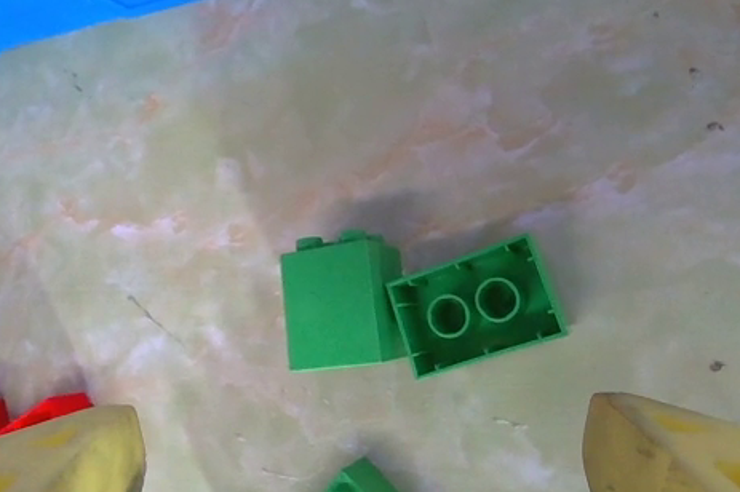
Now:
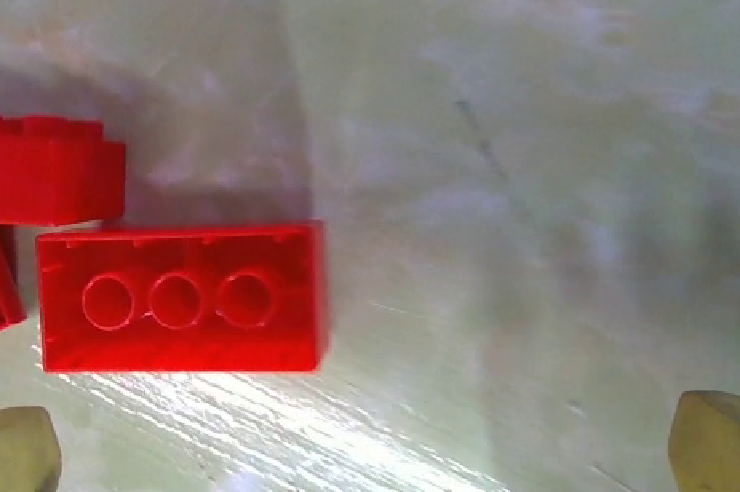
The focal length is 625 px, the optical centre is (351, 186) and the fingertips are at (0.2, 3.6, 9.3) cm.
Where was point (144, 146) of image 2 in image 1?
[11, 395]
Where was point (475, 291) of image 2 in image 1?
[168, 393]
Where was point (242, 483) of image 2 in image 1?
out of view
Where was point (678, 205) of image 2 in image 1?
[240, 294]
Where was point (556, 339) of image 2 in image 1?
[215, 400]
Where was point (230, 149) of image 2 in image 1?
[46, 376]
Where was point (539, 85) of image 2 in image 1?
[158, 268]
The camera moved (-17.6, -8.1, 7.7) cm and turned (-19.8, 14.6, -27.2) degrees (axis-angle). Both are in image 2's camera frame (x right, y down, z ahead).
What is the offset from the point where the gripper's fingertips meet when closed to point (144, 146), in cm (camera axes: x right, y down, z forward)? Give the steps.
Match in image 1: (11, 395)
Lens distortion: small
With the camera's turn undone = (11, 395) rotated by (19.8, -14.6, 27.2) degrees = (-245, -56)
Parallax in x = -245 - 144 = -389 px
Pixels from centre = -245 - 351 = -596 px
Depth = (focal length * move right - pixels from centre * move ahead) / parallax = (625 * (-17.6) - (-596) * 7.7) / (-389) = (-11000 - (-4589.2)) / (-389) = -6410.8 / (-389) = 16.5 cm
Right of the camera = (x - centre x) * depth / focal length = (144 - 351) * 16.5 / 625 = -5.5 cm
Down from the camera = (y - centre y) * depth / focal length = (146 - 186) * 16.5 / 625 = -1.1 cm
From the fingertips = (right, down, depth) - fingertips = (-5.5, -1.1, 16.5) - (0.2, 3.6, 9.3) = (-5.7, -4.7, 7.2) cm
Is that point where the fingertips would close? no
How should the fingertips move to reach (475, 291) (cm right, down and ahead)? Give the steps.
Match in image 1: (168, 393)
Lens distortion: small
With the camera's turn undone = (168, 393) rotated by (19.8, -14.6, 27.2) degrees = (-43, 33)
Parallax in x = -43 - 475 = -518 px
Pixels from centre = -43 - 351 = -394 px
Depth = (focal length * move right - pixels from centre * move ahead) / parallax = (625 * (-17.6) - (-394) * 7.7) / (-518) = (-11000 - (-3033.8)) / (-518) = -7966.2 / (-518) = 15.4 cm
Right of the camera = (x - centre x) * depth / focal length = (475 - 351) * 15.4 / 625 = 3.1 cm
Down from the camera = (y - centre y) * depth / focal length = (291 - 186) * 15.4 / 625 = 2.6 cm
From the fingertips = (right, down, depth) - fingertips = (3.1, 2.6, 15.4) - (0.2, 3.6, 9.3) = (2.9, -1.0, 6.1) cm
Is that point where the fingertips would close? no
